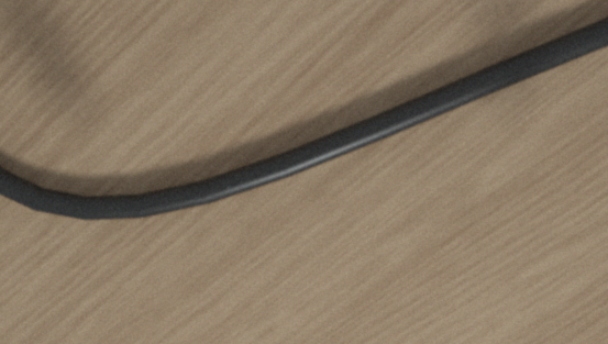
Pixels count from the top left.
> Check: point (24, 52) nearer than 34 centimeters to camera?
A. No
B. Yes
B
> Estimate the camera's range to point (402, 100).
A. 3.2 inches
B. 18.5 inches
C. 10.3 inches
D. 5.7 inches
D
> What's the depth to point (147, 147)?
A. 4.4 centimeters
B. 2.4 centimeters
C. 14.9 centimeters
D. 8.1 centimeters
C
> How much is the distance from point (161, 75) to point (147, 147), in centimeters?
1.9 centimeters
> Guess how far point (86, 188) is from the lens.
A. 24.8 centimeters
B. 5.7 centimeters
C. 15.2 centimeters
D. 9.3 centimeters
C
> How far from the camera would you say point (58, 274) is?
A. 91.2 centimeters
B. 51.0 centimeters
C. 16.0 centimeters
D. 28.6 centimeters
C
